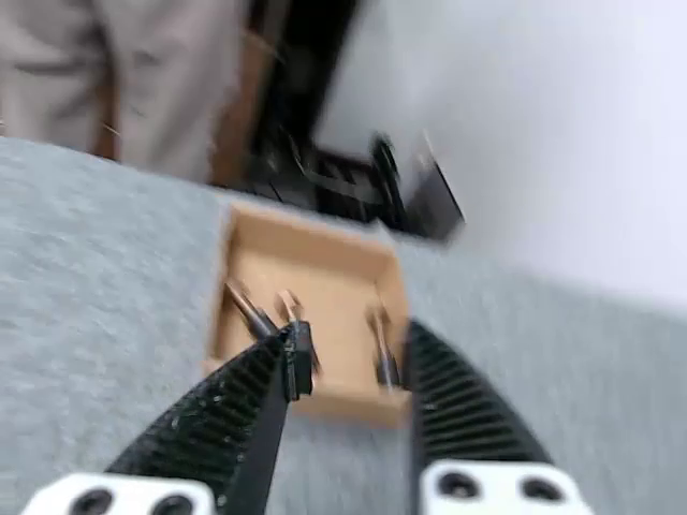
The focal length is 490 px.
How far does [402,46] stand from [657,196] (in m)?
0.907

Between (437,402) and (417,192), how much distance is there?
1363 millimetres

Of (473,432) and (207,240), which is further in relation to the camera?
(207,240)

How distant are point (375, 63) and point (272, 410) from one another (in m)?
1.495

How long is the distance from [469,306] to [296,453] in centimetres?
24.6

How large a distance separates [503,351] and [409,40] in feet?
3.906

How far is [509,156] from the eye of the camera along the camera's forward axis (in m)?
1.075

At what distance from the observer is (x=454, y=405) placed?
95mm

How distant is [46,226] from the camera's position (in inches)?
15.89

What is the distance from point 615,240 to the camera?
796mm

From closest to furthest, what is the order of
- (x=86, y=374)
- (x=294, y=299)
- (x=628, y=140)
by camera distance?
1. (x=86, y=374)
2. (x=294, y=299)
3. (x=628, y=140)

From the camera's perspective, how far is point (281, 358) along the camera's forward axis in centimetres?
11.6

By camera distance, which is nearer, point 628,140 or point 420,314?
point 420,314

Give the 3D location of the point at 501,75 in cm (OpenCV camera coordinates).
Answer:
(40.2, -41.4, 114.3)

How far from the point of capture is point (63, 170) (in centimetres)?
46.1

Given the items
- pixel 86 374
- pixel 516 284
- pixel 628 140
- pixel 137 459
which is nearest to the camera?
pixel 137 459

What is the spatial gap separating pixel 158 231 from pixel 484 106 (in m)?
0.978

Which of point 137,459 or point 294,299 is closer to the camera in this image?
point 137,459

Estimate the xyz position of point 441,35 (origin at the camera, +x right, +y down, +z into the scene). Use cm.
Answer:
(31.5, -61.1, 137.9)

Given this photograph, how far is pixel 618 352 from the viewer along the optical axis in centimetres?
50.9

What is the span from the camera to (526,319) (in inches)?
19.85

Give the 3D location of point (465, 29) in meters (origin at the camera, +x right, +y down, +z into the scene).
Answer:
(0.368, -0.606, 1.330)

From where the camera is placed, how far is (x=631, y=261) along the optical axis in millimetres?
765
